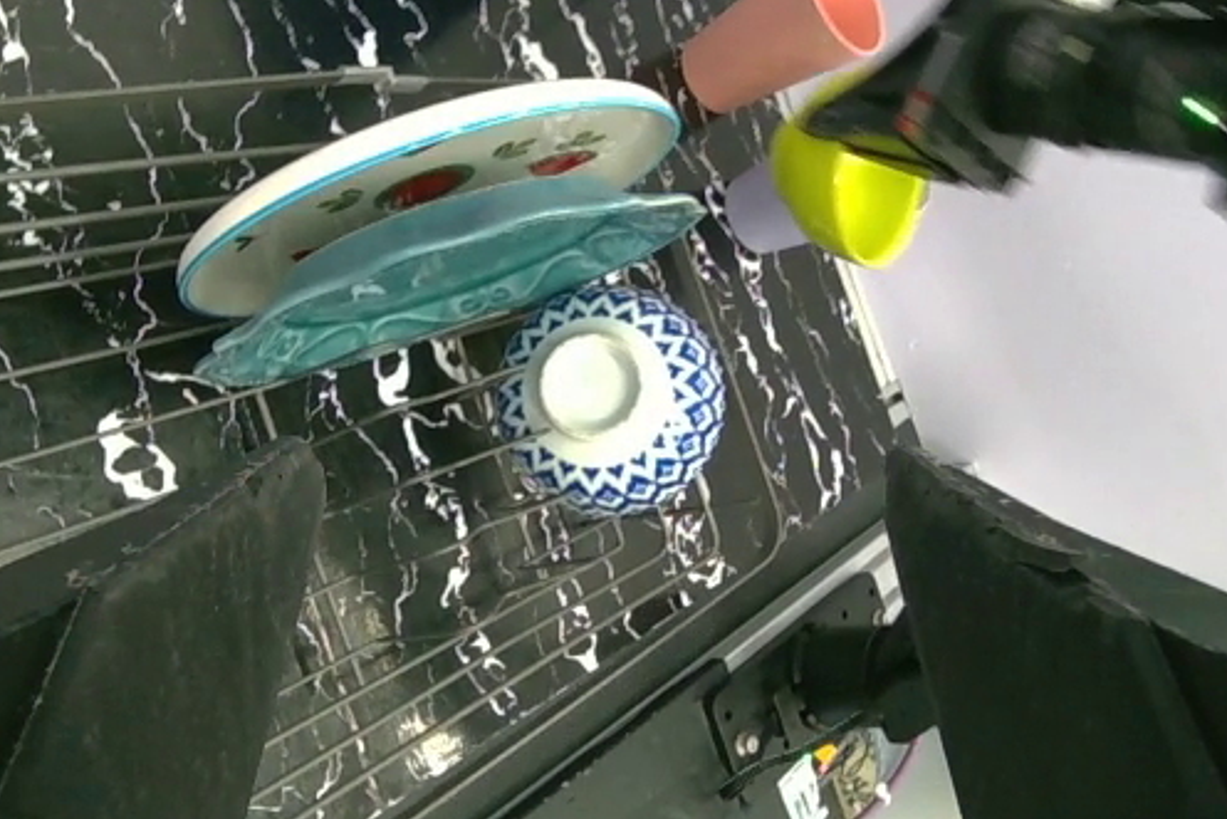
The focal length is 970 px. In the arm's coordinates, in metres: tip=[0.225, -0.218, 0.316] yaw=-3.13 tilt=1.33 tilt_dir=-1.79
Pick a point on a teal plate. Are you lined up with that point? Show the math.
Teal plate: pixel (508, 268)
Where the gripper would land if lowered vertically: (62, 603)
Gap right in the image ≈ 0.109 m
Gap up in the image ≈ 0.133 m
Image right, in the arm's axes = (cos(yaw), sin(yaw)) = (cos(-3.13), sin(-3.13)) = (-1.000, -0.012)
Image up, in the arm's axes = (-sin(yaw), cos(yaw)) = (0.012, -1.000)
Move = gap right × image right + gap up × image up = 0.109 × (-1.000, -0.012) + 0.133 × (0.012, -1.000) = (-0.107, -0.134) m
New position = tip + move = (0.225, -0.218) + (-0.107, -0.134) = (0.118, -0.352) m
Length of the move = √((-0.107)² + (-0.134)²) = 0.171 m
Lined up (within 0.02 m)? 0.171 ≥ 0.02, so no
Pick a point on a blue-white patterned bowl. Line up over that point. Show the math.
Blue-white patterned bowl: pixel (612, 409)
Where the gripper would land if lowered vertically: (62, 603)
Gap right in the image ≈ 0.180 m
Gap up in the image ≈ 0.092 m
Image right, in the arm's axes = (cos(yaw), sin(yaw)) = (cos(-3.13), sin(-3.13)) = (-1.000, -0.012)
Image up, in the arm's axes = (-sin(yaw), cos(yaw)) = (0.012, -1.000)
Move = gap right × image right + gap up × image up = 0.180 × (-1.000, -0.012) + 0.092 × (0.012, -1.000) = (-0.179, -0.094) m
New position = tip + move = (0.225, -0.218) + (-0.179, -0.094) = (0.046, -0.312) m
Length of the move = √((-0.179)² + (-0.094)²) = 0.202 m
Lined up already (within 0.02 m)? 0.202 ≥ 0.02, so no
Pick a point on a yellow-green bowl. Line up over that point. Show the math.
Yellow-green bowl: pixel (854, 206)
Where the gripper would land if lowered vertically: (62, 603)
Gap right in the image ≈ 0.298 m
Gap up in the image ≈ 0.217 m
Image right, in the arm's axes = (cos(yaw), sin(yaw)) = (cos(-3.13), sin(-3.13)) = (-1.000, -0.012)
Image up, in the arm's axes = (-sin(yaw), cos(yaw)) = (0.012, -1.000)
Move = gap right × image right + gap up × image up = 0.298 × (-1.000, -0.012) + 0.217 × (0.012, -1.000) = (-0.295, -0.221) m
New position = tip + move = (0.225, -0.218) + (-0.295, -0.221) = (-0.070, -0.439) m
Length of the move = √((-0.295)² + (-0.221)²) = 0.369 m
Lined up already (within 0.02 m)? 0.369 ≥ 0.02, so no
